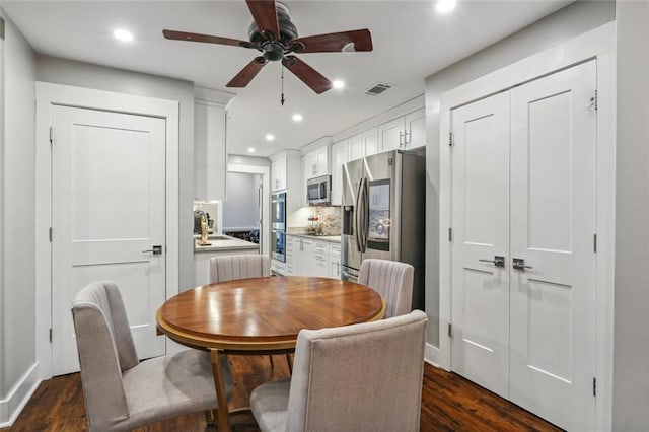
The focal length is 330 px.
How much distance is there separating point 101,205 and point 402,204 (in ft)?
8.21

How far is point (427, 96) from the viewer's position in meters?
2.85

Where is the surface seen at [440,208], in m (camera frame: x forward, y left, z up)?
(2.69, -0.96, 0.06)

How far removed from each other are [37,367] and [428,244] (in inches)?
124

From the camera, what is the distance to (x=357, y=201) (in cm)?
336

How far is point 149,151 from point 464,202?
8.59 feet

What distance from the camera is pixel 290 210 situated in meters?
5.94

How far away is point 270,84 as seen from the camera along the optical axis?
9.68 feet

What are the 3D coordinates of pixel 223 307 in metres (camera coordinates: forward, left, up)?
(1.62, 0.50, -0.45)

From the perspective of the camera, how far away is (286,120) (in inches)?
163

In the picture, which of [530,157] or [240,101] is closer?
[530,157]

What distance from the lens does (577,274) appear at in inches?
72.3

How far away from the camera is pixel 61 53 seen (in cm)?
240

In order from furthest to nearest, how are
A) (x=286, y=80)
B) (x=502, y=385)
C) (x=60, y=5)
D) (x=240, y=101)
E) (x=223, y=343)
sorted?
(x=240, y=101) → (x=286, y=80) → (x=502, y=385) → (x=60, y=5) → (x=223, y=343)

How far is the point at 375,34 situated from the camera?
2.14m

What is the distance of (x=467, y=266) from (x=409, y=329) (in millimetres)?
1712

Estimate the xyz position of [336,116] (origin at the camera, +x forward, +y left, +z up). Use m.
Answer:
(3.99, -0.14, 1.22)

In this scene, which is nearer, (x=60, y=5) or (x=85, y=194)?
(x=60, y=5)

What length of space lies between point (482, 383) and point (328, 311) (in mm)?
1565

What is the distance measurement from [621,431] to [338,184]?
411 cm

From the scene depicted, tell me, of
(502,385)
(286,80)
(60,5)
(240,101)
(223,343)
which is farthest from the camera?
(240,101)

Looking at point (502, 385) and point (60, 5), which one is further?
point (502, 385)

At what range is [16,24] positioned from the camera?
2023 mm
